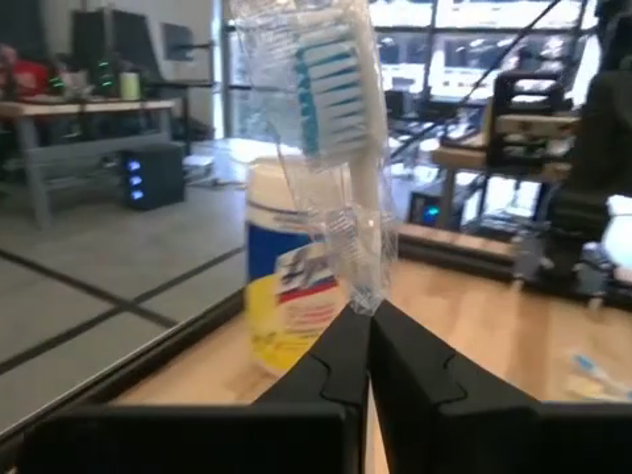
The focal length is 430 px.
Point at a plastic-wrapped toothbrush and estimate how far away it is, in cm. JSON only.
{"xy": [307, 37], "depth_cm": 7.2}
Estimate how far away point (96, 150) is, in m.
3.318
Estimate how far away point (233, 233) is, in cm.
326.6
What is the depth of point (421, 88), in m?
4.350
